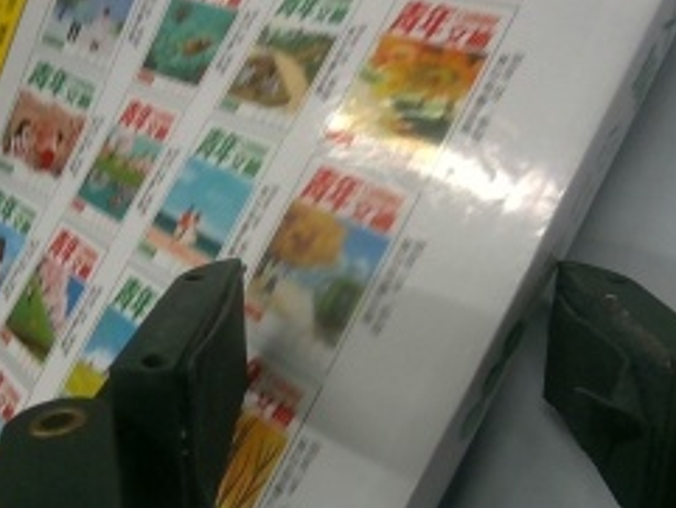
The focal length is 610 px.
Prompt: What distance separates the spot at <259, 495> from the camera in mm? Use a full sentence.
Response: The distance between the lens and the spot at <259, 495> is 96 mm.

Prompt: Say the depth of the spot at <405, 228>. (Unit: mm) Use a full sentence.
Response: Seen from the camera, the spot at <405, 228> lies at a depth of 95 mm.

Prompt: Give me the range from the camera to the spot at <388, 88>. (Unit: mm) Use a full sentence.
Response: The picture puts the spot at <388, 88> at a depth of 103 mm.

Prompt: Can you tell how far the spot at <399, 29> is from the camera in mm? Use a full sentence.
Response: The spot at <399, 29> is at a depth of 105 mm.

Prompt: Estimate depth: the spot at <312, 189>. (Unit: mm) Use a full sentence.
Response: The scene depth at the spot at <312, 189> is 106 mm.

Prompt: Is the spot at <130, 290> nearer the camera than the spot at <545, 500>, or is it the reverse? Use a full sentence.
Response: Comparing the spot at <130, 290> with the spot at <545, 500>, the nearer to the camera is the spot at <545, 500>.

